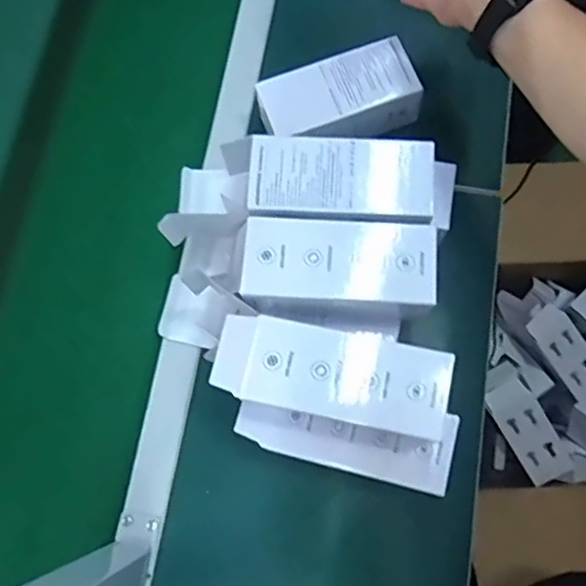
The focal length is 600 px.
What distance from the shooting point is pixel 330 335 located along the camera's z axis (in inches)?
19.13

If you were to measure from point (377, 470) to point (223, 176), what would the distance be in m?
0.32

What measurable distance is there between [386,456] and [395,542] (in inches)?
4.89

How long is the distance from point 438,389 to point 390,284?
0.09m

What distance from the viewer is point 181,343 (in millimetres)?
634

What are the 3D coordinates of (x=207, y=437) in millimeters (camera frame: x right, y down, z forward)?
(-86, 146, 614)

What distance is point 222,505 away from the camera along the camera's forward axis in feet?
1.97

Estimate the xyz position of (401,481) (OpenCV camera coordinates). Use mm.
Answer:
(95, 165, 529)

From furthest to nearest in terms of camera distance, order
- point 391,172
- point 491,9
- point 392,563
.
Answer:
point 392,563
point 391,172
point 491,9

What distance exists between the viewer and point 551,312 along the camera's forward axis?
3.141 ft

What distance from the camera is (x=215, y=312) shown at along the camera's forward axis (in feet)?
2.08

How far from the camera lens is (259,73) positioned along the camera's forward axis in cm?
69.7

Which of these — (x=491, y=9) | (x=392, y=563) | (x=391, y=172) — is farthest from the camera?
(x=392, y=563)

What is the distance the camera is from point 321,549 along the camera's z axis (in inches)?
23.60

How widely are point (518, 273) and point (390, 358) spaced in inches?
23.77

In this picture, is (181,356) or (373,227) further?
(181,356)

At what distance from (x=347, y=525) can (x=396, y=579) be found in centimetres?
6.8

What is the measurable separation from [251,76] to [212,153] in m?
0.11

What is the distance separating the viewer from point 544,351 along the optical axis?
97.7cm

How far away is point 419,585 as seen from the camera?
585 mm

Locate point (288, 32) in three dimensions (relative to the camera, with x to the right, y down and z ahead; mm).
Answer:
(-6, -320, 728)

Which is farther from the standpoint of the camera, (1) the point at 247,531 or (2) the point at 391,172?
(1) the point at 247,531

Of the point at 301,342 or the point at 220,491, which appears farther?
the point at 220,491
